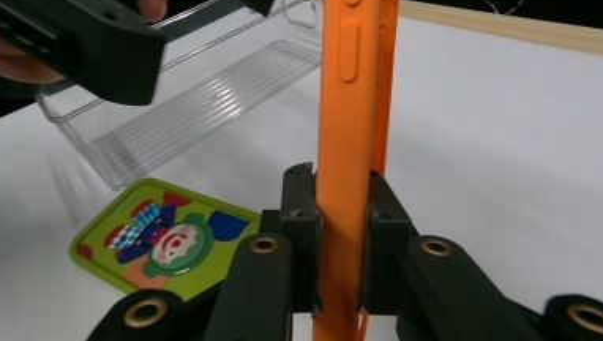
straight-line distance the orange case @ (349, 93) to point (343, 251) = 3.6 cm
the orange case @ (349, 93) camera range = 7.0 cm
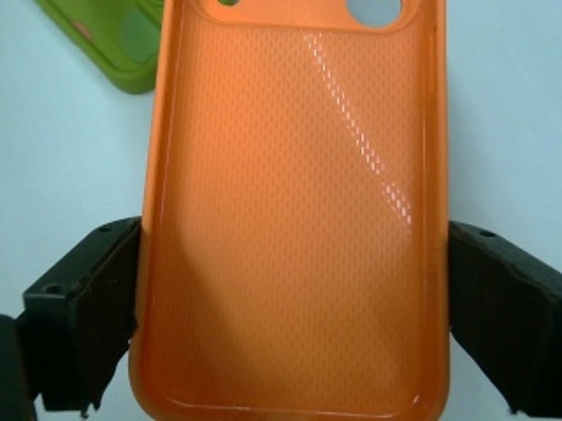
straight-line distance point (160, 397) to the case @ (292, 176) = 6.0 cm
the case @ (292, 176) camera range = 9.4 cm
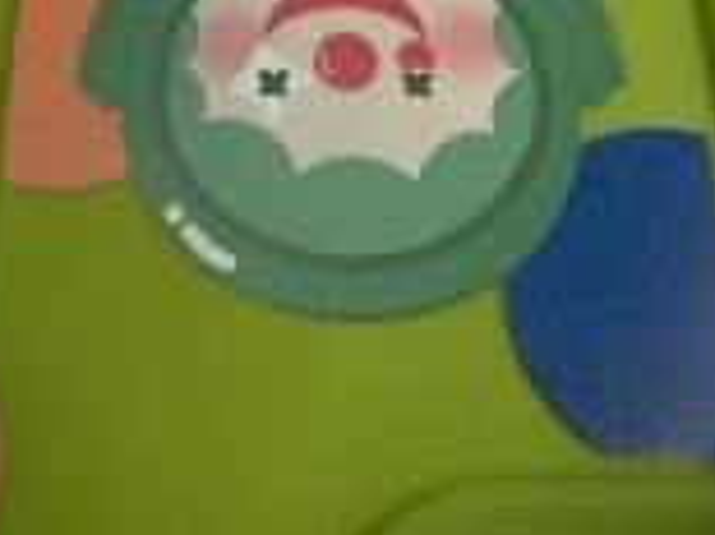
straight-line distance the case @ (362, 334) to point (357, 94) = 2.0 cm
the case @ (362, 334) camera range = 7.6 cm
